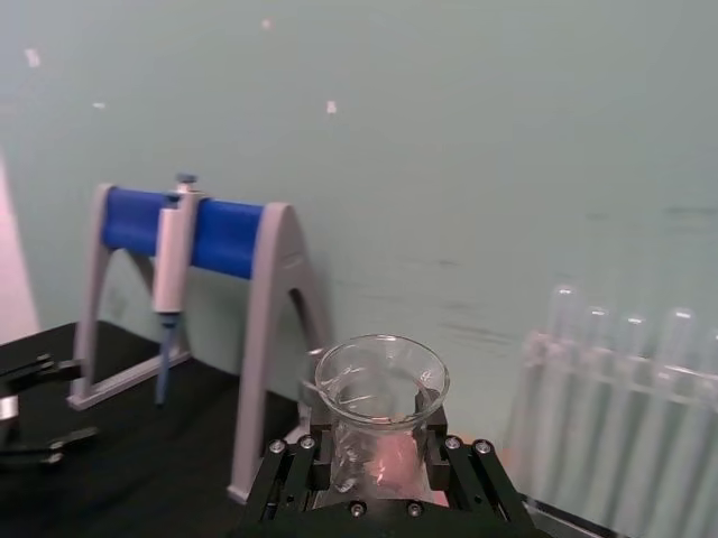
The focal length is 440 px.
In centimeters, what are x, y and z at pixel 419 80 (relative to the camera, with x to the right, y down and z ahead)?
(5.5, -16.5, 38.4)

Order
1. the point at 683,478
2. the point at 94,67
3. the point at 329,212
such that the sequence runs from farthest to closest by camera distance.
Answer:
1. the point at 94,67
2. the point at 329,212
3. the point at 683,478

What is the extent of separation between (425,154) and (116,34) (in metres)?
0.484

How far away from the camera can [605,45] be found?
1.005 ft

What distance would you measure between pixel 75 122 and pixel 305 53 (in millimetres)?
476

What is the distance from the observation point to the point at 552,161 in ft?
1.127

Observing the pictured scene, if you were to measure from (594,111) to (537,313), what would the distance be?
0.166m

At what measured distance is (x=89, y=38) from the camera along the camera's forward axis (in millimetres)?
627

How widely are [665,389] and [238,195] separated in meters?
0.471

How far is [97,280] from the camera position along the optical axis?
21.08 inches

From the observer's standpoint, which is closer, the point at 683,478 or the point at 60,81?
the point at 683,478

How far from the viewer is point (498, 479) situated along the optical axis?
128 mm

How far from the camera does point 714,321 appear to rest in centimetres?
31.1

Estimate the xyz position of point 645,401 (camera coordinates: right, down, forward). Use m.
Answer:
(0.228, 0.105, 0.345)

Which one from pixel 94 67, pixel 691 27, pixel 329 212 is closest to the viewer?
pixel 691 27

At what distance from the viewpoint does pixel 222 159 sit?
21.33 inches

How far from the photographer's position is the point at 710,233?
300 mm

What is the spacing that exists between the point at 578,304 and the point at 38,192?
93.4 centimetres

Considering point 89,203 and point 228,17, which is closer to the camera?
point 228,17

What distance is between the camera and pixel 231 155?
53.2cm

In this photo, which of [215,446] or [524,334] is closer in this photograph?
[524,334]

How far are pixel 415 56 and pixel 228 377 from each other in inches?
18.95

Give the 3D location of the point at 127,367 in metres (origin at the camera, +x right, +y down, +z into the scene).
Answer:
(-0.344, 0.147, 0.659)
